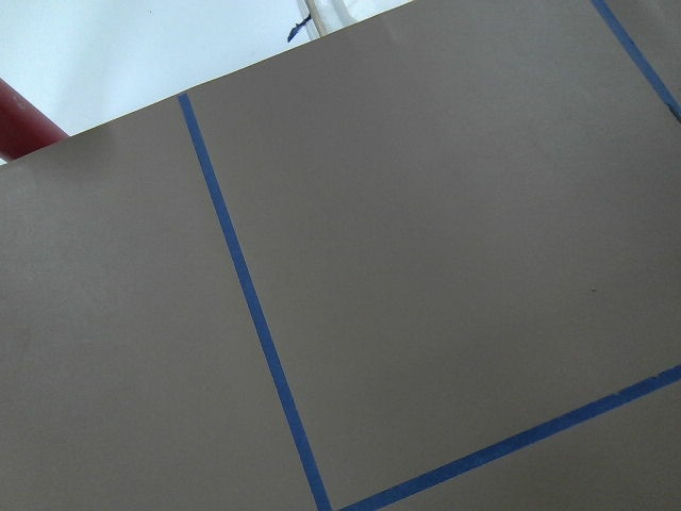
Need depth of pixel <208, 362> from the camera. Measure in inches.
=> 16.3 in.
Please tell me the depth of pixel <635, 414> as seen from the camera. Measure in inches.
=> 14.6 in.
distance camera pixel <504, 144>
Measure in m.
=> 0.442 m.
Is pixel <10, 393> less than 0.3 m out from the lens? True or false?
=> False.
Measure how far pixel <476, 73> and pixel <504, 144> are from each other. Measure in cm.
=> 7.7 cm.
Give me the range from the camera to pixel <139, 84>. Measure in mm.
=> 613 mm.
